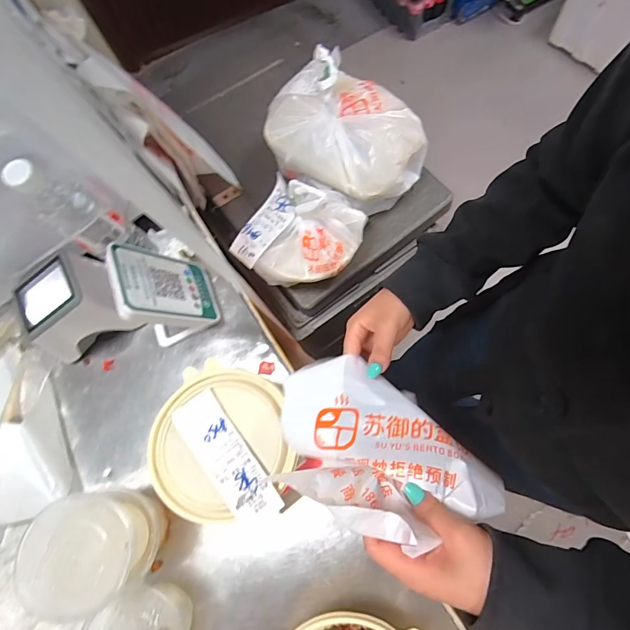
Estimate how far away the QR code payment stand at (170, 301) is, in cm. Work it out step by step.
Edges: (113, 298), (217, 298)
Physical span ~ 14.0 cm
Span in pixels = 217 - 113 = 104 px
Focal length ~ 390 px
Distance from the camera = focal length * physical span / span in pixels = 390 * 14.0 / 104 = 52.5 cm
